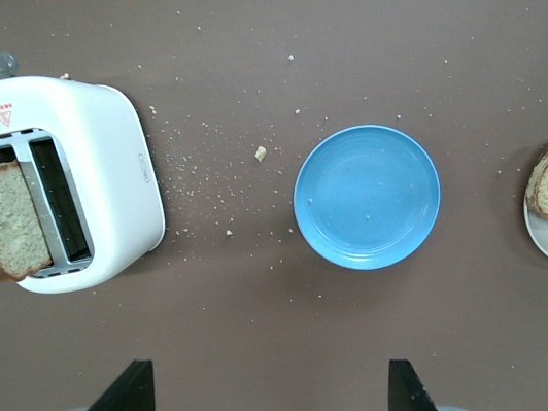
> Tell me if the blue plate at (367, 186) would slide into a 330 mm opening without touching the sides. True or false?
True
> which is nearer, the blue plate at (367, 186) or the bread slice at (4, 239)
bread slice
